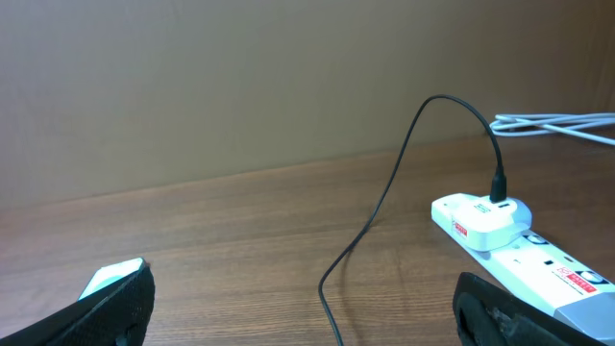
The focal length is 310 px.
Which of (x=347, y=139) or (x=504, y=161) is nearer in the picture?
(x=504, y=161)

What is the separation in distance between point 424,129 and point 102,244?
599 millimetres

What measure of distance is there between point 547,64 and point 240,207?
587 mm

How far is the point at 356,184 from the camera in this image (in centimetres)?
51.3

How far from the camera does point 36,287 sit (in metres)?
0.429

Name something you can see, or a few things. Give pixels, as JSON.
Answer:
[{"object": "cable", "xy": [379, 207]}]

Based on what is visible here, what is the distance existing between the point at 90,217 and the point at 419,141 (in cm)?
65.3

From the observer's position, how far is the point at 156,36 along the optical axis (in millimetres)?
545

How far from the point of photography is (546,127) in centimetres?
52.8

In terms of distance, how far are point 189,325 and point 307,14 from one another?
0.485 m

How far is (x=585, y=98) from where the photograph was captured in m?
0.560

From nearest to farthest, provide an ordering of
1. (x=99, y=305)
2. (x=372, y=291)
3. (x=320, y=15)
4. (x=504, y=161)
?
(x=99, y=305) → (x=372, y=291) → (x=504, y=161) → (x=320, y=15)

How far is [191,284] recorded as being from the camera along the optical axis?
1.225 ft

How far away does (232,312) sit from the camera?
324mm

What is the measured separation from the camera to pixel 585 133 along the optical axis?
20.08 inches

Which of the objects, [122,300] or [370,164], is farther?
[370,164]

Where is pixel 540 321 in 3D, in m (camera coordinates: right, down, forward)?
(0.049, 0.031, 0.064)

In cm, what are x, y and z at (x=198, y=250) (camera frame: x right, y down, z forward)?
(-14.8, 10.9, 43.3)
